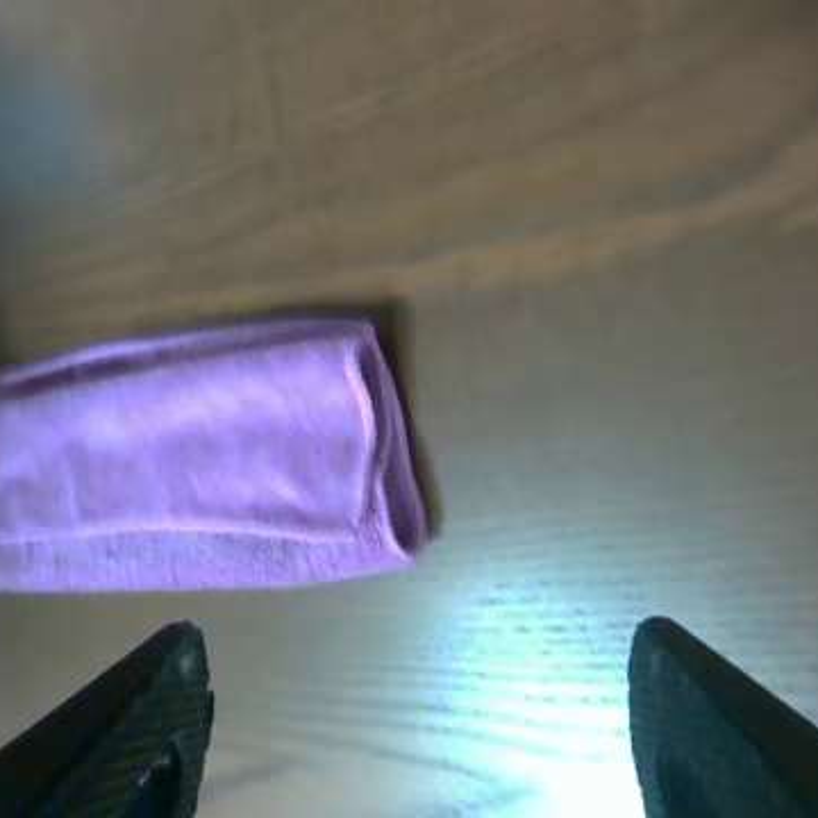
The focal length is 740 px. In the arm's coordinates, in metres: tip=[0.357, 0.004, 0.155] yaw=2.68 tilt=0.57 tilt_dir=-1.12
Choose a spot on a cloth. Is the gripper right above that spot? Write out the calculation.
Cloth: at (180, 462)
Spot straight below the gripper: (640, 474)
Gap right in the image ≈ -0.199 m
Gap up in the image ≈ -0.013 m
Image right, in the arm's axes = (cos(yaw), sin(yaw)) = (cos(2.68), sin(2.68)) = (-0.895, 0.445)
Image up, in the arm's axes = (-sin(yaw), cos(yaw)) = (-0.445, -0.895)
Move = gap right · image right + gap up · image up = -0.199 · (-0.895, 0.445) + (-0.013) · (-0.445, -0.895) = (0.184, -0.077) m
New position = tip + move = (0.357, 0.004) + (0.184, -0.077) = (0.541, -0.073) m
Distance to move = √(0.184² + (-0.077)²) = 0.199 m
Lined up (within 0.02 m)? 0.199 ≥ 0.02, so no
